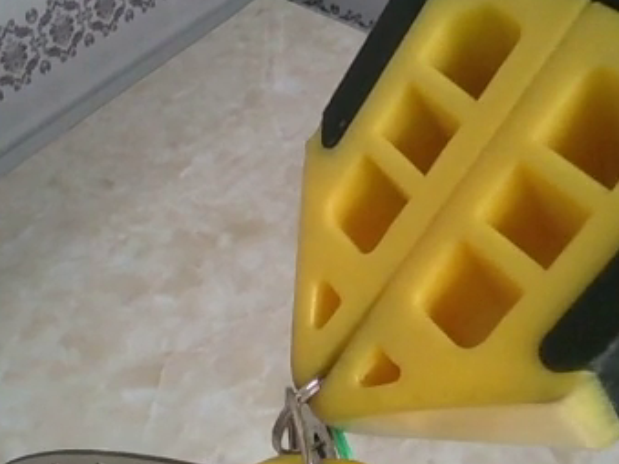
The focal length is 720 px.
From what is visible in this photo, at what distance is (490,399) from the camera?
0.259ft

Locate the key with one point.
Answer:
[340,442]

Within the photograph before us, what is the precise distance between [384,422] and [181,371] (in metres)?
0.467

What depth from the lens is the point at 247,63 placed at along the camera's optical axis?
31.86 inches

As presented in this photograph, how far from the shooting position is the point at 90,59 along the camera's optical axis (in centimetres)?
76.0

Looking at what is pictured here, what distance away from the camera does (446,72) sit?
3.64 inches

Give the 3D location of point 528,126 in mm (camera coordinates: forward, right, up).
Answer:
(80, 24, 12)

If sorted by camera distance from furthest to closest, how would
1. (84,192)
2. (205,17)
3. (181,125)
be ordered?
(205,17), (181,125), (84,192)

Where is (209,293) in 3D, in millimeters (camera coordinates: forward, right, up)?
(592, -82, -50)

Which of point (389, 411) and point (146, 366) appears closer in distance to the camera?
point (389, 411)

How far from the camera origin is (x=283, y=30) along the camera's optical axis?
857 mm

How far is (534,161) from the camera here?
0.079m

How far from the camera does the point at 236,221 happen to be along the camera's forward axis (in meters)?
0.646

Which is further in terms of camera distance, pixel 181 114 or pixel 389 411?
pixel 181 114

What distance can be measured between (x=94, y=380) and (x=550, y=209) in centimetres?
50.2

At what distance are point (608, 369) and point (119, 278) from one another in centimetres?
55.6

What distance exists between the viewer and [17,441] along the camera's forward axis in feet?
1.631
